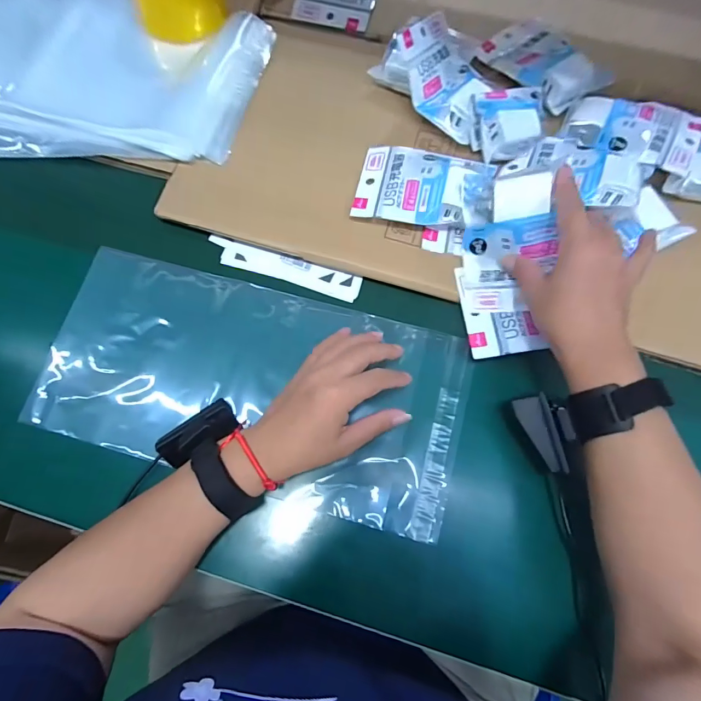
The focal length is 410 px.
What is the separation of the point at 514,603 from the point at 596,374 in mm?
203

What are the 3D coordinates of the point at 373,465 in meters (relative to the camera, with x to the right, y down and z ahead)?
(0.020, 0.109, 0.372)

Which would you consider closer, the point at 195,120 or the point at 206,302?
the point at 206,302

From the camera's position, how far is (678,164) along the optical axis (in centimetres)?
44.9

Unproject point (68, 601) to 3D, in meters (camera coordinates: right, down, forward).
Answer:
(-0.205, 0.182, 0.263)

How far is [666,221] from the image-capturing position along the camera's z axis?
1.441ft

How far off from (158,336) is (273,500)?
20.3 cm

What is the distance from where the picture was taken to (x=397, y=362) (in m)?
0.403

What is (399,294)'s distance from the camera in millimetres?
435

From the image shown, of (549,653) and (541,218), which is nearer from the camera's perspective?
(549,653)

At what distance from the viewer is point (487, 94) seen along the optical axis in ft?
1.553

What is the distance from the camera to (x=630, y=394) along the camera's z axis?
1.009 ft

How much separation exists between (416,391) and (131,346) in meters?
0.287

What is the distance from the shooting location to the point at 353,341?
360 millimetres

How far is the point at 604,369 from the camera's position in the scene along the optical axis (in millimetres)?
317

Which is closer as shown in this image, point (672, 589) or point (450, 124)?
point (672, 589)

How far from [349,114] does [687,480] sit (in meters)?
0.555

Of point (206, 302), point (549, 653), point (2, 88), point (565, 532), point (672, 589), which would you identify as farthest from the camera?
point (2, 88)

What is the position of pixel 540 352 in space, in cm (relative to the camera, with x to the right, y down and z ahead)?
(17.2, 0.4, 39.1)

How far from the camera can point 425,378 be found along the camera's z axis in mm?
405

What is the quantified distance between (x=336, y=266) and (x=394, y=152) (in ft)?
0.458

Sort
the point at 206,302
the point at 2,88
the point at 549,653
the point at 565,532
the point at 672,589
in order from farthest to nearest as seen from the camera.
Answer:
the point at 2,88 → the point at 206,302 → the point at 565,532 → the point at 549,653 → the point at 672,589

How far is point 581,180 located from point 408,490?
0.329m
